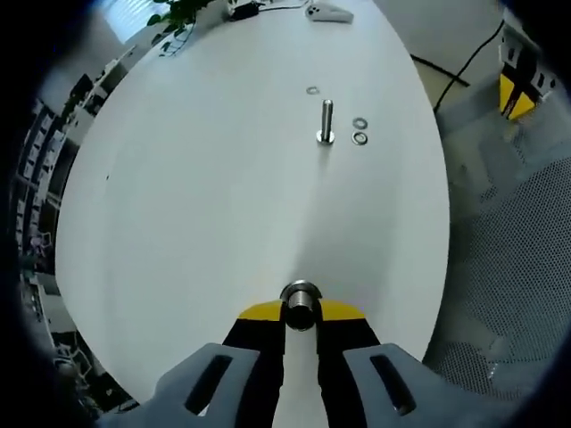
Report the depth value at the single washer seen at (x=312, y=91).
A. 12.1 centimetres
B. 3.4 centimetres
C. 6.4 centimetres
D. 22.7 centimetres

D.

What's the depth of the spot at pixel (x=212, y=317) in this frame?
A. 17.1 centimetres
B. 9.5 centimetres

A.

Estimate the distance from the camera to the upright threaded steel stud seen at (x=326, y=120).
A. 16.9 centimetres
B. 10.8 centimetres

A.

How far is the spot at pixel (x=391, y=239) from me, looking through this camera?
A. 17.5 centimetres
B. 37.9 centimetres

A.

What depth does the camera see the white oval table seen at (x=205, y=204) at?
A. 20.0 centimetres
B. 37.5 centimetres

A.

